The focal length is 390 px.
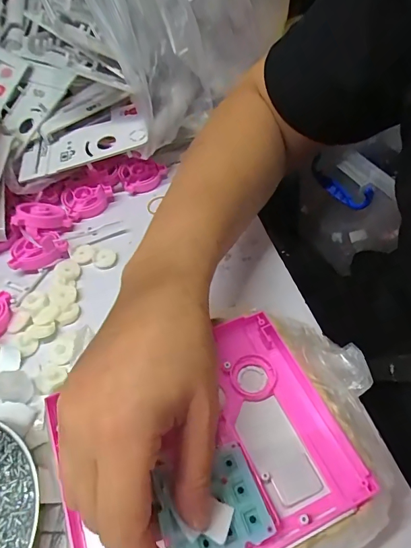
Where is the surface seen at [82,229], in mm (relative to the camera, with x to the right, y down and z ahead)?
(-135, -49, 426)

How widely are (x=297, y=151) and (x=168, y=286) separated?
204 millimetres

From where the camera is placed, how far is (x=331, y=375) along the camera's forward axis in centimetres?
26.5

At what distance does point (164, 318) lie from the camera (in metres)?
0.186

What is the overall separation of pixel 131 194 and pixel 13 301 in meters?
0.175

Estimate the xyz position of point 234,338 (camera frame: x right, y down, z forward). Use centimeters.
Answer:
(2.2, 4.8, 28.7)

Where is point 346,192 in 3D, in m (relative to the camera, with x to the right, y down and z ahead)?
(0.249, -0.144, 0.684)

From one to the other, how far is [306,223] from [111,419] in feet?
2.741

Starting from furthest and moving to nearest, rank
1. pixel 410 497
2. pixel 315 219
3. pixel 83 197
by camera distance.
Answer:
pixel 315 219 > pixel 83 197 > pixel 410 497

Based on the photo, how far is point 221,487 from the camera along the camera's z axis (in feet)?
0.700

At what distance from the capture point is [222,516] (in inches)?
7.90

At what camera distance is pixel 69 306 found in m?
0.348

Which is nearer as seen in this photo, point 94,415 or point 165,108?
point 94,415

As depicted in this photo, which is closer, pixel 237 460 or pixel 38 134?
pixel 237 460

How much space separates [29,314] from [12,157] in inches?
7.49

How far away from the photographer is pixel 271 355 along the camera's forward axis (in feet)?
0.909

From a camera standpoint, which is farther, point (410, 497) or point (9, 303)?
point (9, 303)

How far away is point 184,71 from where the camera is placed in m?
0.432

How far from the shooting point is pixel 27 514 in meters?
0.237

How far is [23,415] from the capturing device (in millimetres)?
279

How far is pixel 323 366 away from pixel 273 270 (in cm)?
12.5

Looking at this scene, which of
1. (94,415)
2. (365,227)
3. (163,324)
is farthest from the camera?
(365,227)

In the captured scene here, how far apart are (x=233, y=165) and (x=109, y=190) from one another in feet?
0.669
